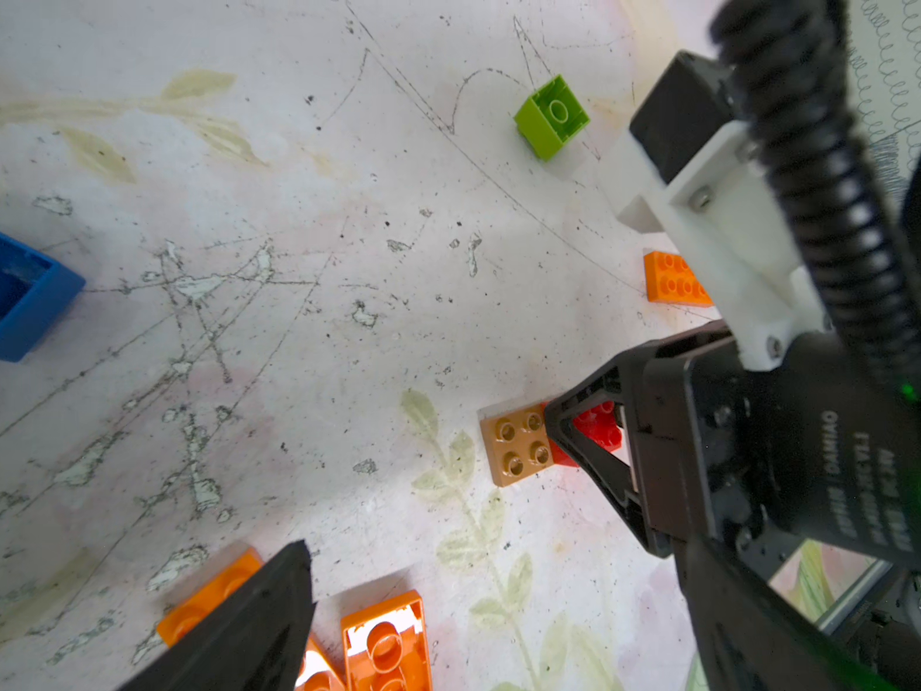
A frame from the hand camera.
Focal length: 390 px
Input: The red brick at (601, 425) — left of the gripper or not? Yes or no?
Output: no
Input: Is the green square at (550, 114) located at the right of the gripper, in this picture? Yes or no?
Output: yes
Input: Determine the axial distance between the fingertips and the red brick at (601, 425).
Output: 96 mm
Input: How far above or below the gripper's pointing line is the green square at (550, 114) in the wrist camera image?
Output: up: 95 mm
